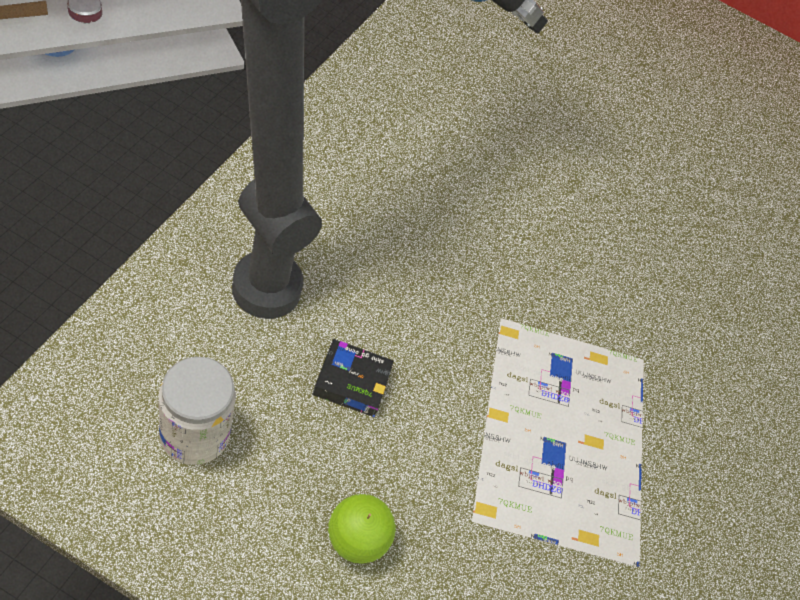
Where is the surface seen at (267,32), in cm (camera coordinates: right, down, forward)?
(-11.0, -22.1, 71.0)

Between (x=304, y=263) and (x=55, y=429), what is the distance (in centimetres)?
37.8

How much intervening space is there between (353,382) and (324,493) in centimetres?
13.9

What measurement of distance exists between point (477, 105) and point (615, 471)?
0.642 meters

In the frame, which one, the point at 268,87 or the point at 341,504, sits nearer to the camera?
the point at 268,87

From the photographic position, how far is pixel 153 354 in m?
1.033

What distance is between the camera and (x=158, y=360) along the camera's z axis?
103.0 cm

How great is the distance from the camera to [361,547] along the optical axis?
2.965ft

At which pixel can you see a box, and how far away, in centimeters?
[353,378], 104.8 centimeters

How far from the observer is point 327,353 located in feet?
3.476

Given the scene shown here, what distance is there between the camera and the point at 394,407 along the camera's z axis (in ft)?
3.503

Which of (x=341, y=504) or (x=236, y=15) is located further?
(x=236, y=15)

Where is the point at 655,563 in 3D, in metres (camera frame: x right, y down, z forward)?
(0.307, 0.317, 1.032)

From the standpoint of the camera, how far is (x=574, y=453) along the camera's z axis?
42.91 inches

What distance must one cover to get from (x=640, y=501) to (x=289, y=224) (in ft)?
1.818

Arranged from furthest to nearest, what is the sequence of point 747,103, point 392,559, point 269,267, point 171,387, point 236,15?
point 236,15 > point 747,103 > point 269,267 > point 392,559 > point 171,387

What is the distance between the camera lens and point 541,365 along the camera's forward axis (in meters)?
1.153

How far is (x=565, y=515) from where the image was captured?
104.0 cm
